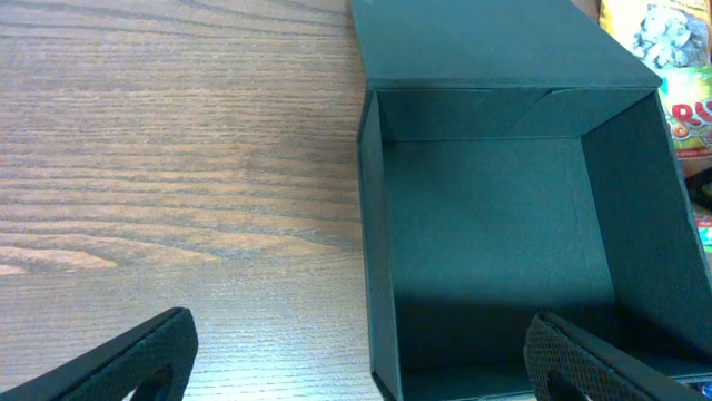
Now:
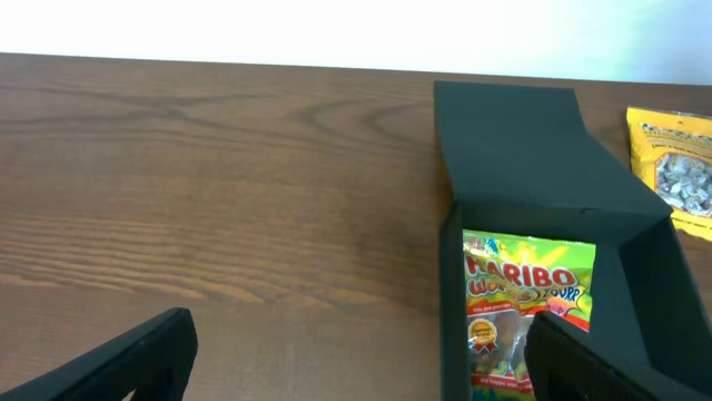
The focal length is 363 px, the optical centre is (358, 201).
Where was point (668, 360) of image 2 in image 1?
[634, 270]
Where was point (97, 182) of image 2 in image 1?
out of view
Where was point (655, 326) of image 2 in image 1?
[623, 232]
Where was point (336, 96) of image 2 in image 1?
out of view
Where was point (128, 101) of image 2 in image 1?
out of view
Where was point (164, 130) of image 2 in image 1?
out of view
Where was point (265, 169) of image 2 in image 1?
[94, 70]
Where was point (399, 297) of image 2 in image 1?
[309, 235]
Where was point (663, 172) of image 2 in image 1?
[639, 31]
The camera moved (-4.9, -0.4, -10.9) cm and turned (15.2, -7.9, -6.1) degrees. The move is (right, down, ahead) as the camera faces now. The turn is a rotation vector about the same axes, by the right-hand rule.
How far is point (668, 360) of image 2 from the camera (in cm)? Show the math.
Same point in image 1: (634, 270)
Lens distortion: small
With the camera's turn undone = (634, 270) rotated by (-15.2, 7.9, 6.1) degrees = (745, 437)
Shift in x = 745 − 668 = 77 px
Pixels from centre = 745 − 358 = 387 px
Depth = (focal length × move right − pixels from centre × move ahead) ÷ shift = (363 × (-4.9) − 387 × (-10.9)) ÷ 77 = (-1778.7 − (-4218.3)) ÷ 77 = 2439.6 ÷ 77 = 31.7 cm
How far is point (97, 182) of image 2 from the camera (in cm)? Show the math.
Same point in image 1: out of view, so can't triangulate
Depth ≈ 43.8 cm
